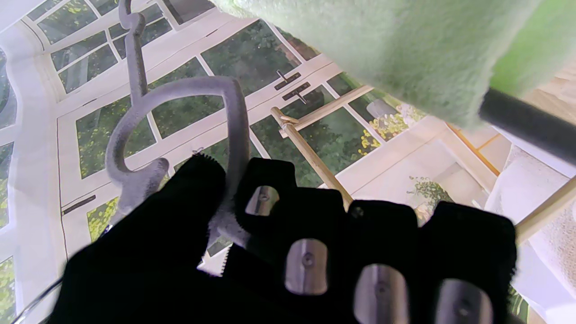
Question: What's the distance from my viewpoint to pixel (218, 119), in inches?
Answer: 22.9

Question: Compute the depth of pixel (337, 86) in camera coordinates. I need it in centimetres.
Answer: 58.6

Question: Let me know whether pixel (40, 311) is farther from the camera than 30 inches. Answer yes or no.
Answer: no

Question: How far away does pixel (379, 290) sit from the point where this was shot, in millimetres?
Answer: 56

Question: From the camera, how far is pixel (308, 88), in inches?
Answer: 23.2

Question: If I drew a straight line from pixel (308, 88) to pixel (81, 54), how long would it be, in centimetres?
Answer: 70.4

